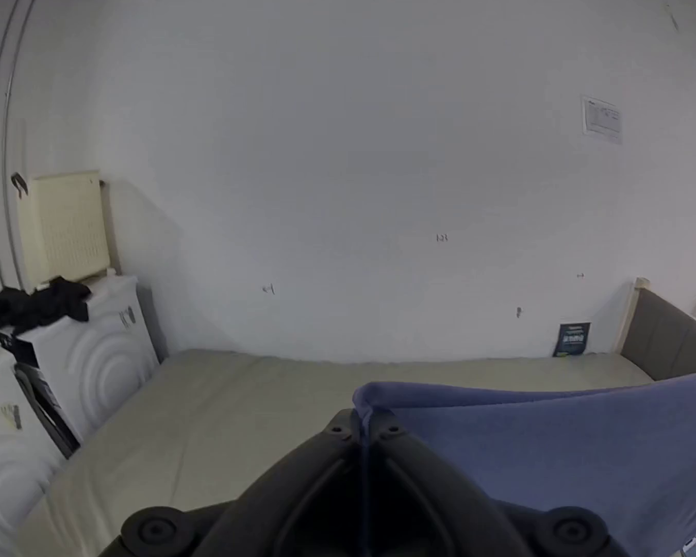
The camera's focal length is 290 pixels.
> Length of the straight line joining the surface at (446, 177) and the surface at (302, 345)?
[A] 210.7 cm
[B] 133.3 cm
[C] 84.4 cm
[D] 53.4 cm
[C]
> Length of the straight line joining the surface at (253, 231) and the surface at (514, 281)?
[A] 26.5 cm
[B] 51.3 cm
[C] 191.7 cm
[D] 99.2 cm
[D]
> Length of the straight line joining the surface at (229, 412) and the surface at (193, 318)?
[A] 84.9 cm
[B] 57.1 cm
[B]
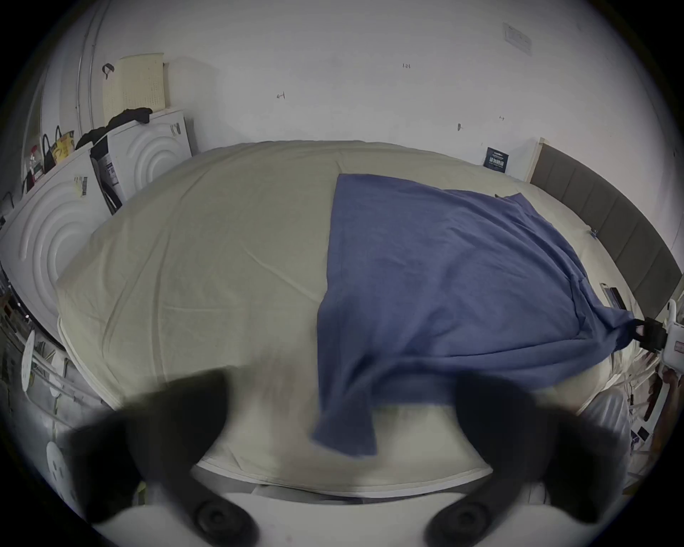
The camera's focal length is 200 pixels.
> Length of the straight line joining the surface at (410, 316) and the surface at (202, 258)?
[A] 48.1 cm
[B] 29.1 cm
[B]
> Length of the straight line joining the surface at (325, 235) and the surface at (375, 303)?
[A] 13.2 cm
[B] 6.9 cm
[A]
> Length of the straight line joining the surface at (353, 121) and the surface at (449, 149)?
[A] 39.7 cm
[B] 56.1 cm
[B]
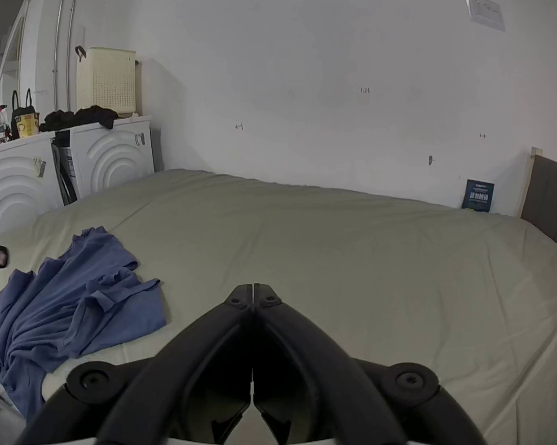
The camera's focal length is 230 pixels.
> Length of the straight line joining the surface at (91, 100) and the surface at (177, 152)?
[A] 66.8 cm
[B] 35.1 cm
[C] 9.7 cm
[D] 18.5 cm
[A]
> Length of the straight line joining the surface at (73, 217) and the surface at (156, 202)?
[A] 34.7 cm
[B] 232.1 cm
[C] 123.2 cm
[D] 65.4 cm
[A]
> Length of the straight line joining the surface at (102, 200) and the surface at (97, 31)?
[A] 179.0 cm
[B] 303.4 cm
[A]
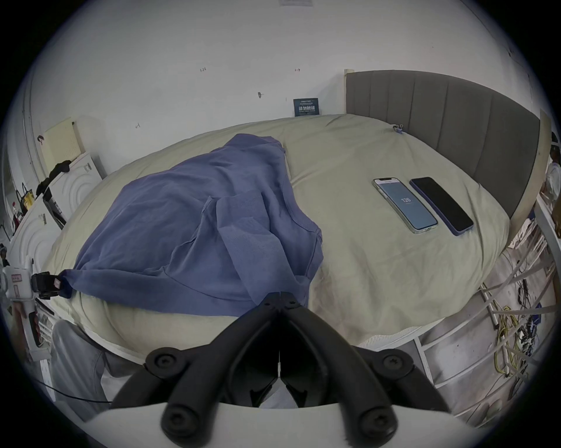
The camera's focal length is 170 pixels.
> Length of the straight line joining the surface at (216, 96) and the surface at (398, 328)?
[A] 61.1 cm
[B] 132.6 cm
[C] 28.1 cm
[B]
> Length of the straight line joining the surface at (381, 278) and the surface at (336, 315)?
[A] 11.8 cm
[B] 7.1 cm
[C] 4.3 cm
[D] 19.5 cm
[B]
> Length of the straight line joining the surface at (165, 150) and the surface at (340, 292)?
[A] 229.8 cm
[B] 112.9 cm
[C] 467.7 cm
[B]
